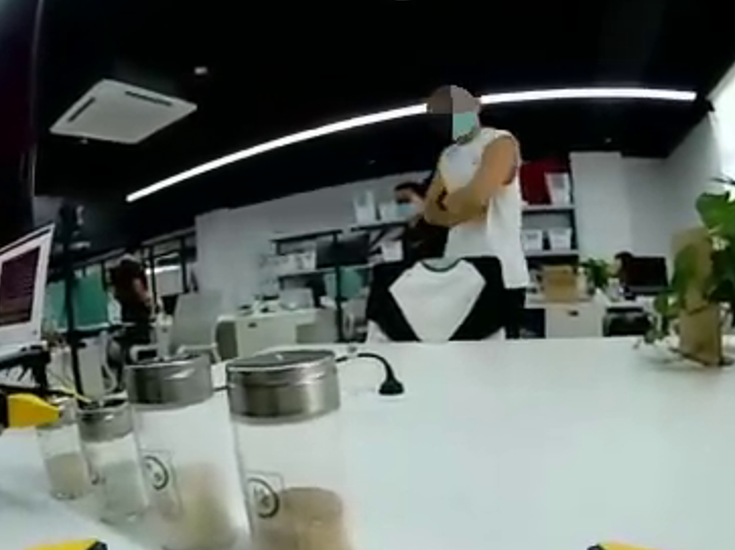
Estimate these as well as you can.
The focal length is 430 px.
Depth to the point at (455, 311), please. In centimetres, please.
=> I'd estimate 137.5 centimetres.
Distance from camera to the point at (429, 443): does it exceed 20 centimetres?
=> Yes.
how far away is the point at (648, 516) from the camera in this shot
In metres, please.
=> 0.202 metres or so.
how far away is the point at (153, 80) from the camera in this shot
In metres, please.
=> 2.642 metres from the camera.
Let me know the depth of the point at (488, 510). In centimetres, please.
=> It's 25.0 centimetres away.
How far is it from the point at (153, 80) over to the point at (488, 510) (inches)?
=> Approximately 130.9 inches.
